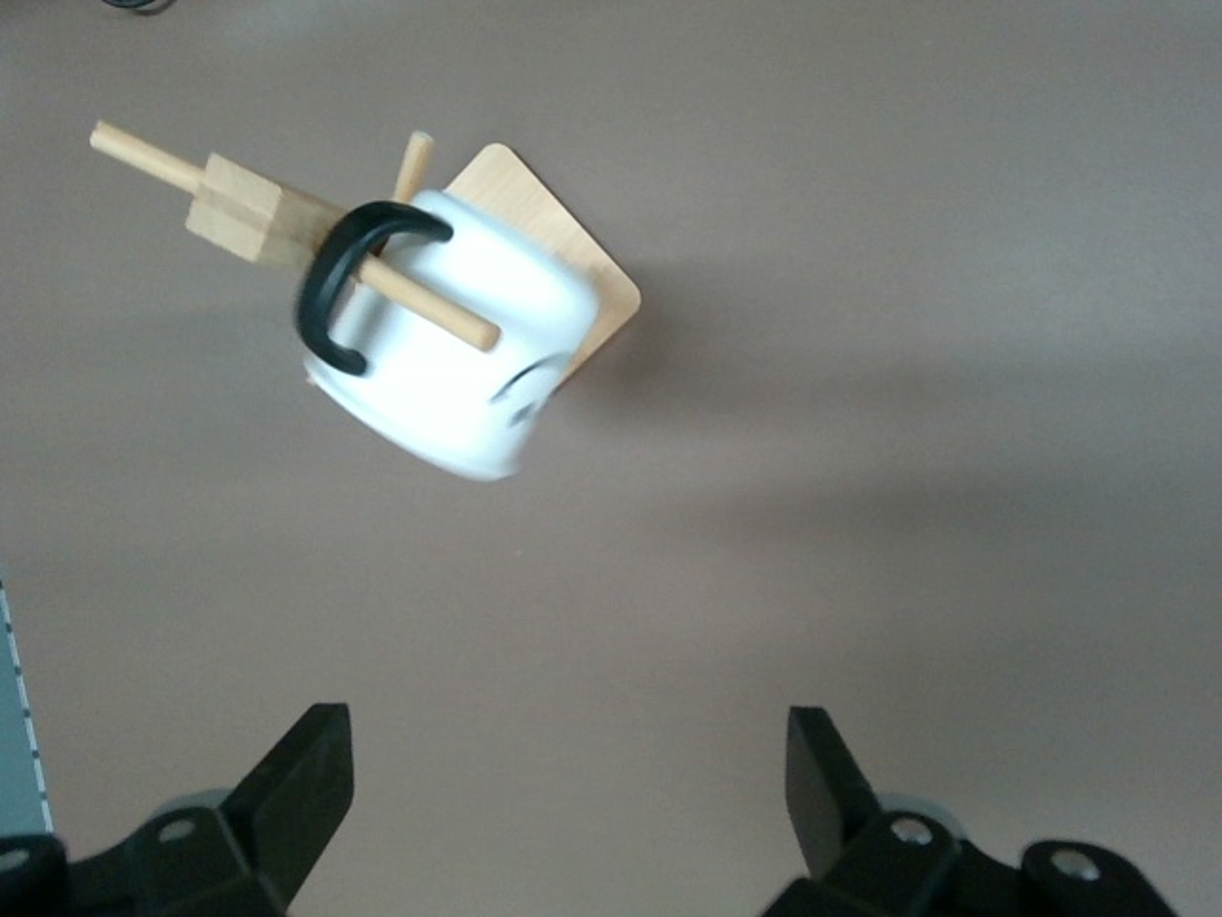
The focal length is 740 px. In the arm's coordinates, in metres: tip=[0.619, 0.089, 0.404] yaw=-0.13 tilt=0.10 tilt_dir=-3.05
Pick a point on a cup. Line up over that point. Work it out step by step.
Cup: pixel (461, 405)
Where the gripper would land: (655, 488)
Gap right in the image ≈ -0.059 m
Gap up in the image ≈ 0.073 m
Image right, in the arm's axes = (cos(yaw), sin(yaw)) = (cos(-0.13), sin(-0.13)) = (0.992, -0.130)
Image up, in the arm's axes = (-sin(yaw), cos(yaw)) = (0.130, 0.992)
Move = gap right × image right + gap up × image up = -0.059 × (0.992, -0.130) + 0.073 × (0.130, 0.992) = (-0.049, 0.080) m
Goal = tip + move = (0.619, 0.089) + (-0.049, 0.080) = (0.570, 0.169) m
Distance to move = √((-0.049)² + 0.080²) = 0.094 m
Already lined up (within 0.02 m)? 0.094 ≥ 0.02, so no
